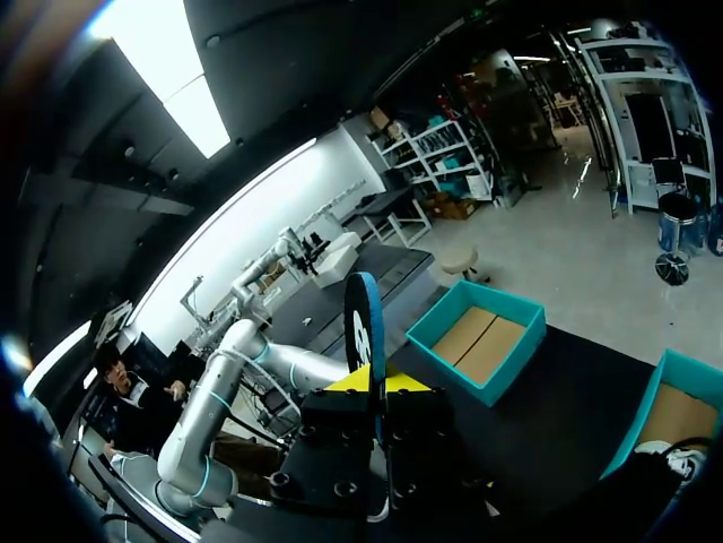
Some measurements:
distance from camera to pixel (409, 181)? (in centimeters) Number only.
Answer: 451.4
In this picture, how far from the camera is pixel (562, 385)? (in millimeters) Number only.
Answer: 458
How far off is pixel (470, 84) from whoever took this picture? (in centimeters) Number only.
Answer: 219.1
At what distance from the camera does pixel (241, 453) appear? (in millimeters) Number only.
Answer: 987
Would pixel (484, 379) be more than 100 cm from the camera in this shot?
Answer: no
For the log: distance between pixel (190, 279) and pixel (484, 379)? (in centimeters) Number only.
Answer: 515.9
